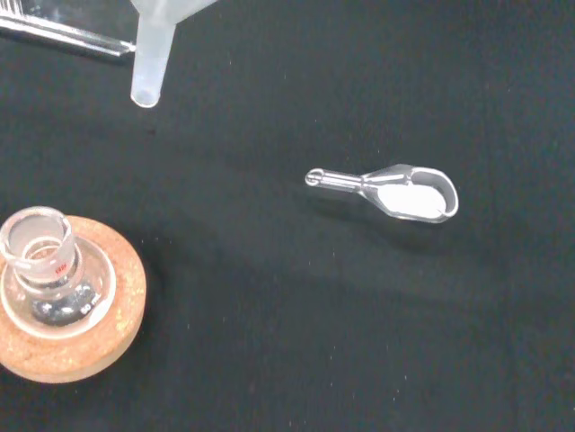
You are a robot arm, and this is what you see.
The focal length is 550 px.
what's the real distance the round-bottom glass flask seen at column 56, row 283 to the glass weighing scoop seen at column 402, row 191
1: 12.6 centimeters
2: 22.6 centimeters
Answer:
2: 22.6 centimeters
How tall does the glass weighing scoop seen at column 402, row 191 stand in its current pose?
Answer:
2.1 centimeters.
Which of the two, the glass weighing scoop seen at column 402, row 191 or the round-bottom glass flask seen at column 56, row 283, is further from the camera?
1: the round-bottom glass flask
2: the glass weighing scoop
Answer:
2: the glass weighing scoop
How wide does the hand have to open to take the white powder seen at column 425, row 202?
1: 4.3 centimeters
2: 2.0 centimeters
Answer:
2: 2.0 centimeters
